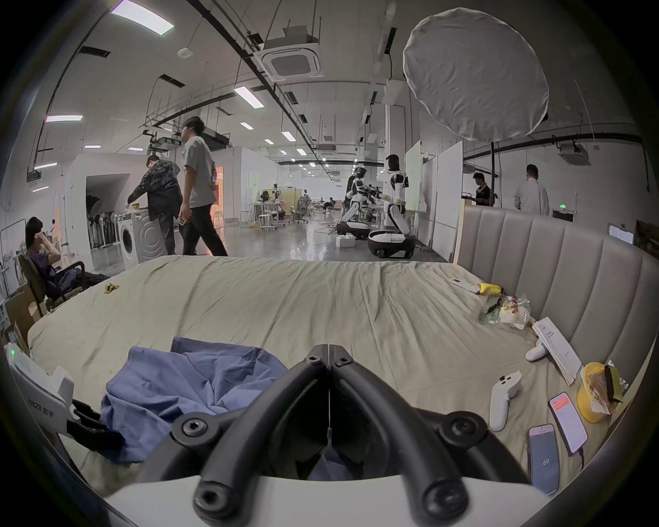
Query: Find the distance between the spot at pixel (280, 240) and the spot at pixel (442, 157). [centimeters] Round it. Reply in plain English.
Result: 355 cm
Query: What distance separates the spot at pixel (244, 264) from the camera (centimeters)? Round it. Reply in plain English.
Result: I'd estimate 92 cm.
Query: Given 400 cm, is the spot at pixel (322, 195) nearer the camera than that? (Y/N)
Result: N
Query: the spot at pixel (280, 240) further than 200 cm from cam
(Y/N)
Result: Y
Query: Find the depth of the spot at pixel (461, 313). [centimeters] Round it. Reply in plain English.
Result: Close to 51 cm.
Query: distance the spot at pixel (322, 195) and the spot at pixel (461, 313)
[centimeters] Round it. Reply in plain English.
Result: Approximately 694 cm.
